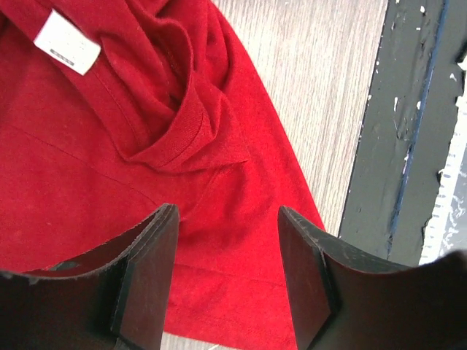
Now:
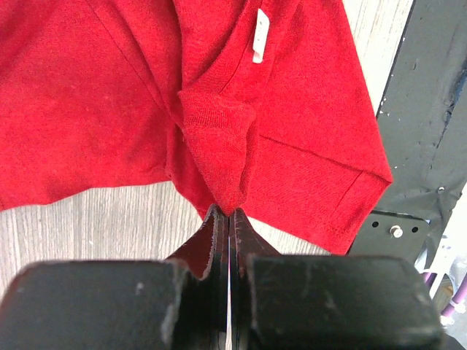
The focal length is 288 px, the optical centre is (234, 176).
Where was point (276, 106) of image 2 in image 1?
[253, 254]
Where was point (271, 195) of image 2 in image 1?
[251, 327]
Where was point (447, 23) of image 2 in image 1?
[379, 178]
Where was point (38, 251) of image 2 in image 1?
out of view
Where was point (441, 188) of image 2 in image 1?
hidden
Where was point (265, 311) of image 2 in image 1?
on the gripper
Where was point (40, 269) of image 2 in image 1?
on the gripper
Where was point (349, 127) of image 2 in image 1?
hidden
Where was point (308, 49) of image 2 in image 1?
[277, 209]
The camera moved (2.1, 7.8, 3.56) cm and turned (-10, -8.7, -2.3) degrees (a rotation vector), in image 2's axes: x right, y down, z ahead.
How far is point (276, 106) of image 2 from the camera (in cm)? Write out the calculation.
Same point in image 1: (253, 254)
Lens distortion: small
Corrected for the turn = (253, 254) rotated by (10, 8.7, 2.3) degrees = (294, 205)
Shift in y = 205 − 106 = 99 px
Pixels from centre = 205 − 176 = 29 px
Depth = (focal length × move down − pixels from centre × move ahead) / shift = (288 × 7.8 − 29 × 3.56) / 99 = (2246.4 − 103.24) / 99 = 2143.16 / 99 = 21.6 cm
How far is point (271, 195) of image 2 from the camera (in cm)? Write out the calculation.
Same point in image 1: (251, 327)
Lens distortion: small
Corrected for the turn = (251, 327) rotated by (10, 8.7, 2.3) degrees = (288, 271)
Shift in y = 271 − 195 = 76 px
Pixels from centre = 271 − 176 = 95 px
Depth = (focal length × move down − pixels from centre × move ahead) / shift = (288 × 7.8 − 95 × 3.56) / 76 = (2246.4 − 338.2) / 76 = 1908.2 / 76 = 25.1 cm
